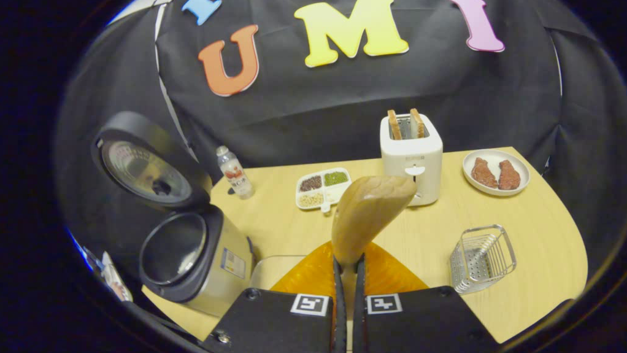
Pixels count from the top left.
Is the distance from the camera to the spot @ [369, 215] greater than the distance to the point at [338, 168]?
no
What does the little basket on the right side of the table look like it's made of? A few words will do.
Shiny metal wire
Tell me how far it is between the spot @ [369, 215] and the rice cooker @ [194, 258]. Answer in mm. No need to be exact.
262 mm
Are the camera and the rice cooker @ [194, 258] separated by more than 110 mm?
yes
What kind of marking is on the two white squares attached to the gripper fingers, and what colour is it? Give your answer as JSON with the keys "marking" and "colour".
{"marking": "blocky square tag pattern", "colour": "black"}
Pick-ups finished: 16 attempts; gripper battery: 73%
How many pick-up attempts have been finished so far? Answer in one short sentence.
So far, 16 pick-up attempts have been finished.
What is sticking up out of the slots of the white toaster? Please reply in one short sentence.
Slices of bread are sticking up out of the toaster.
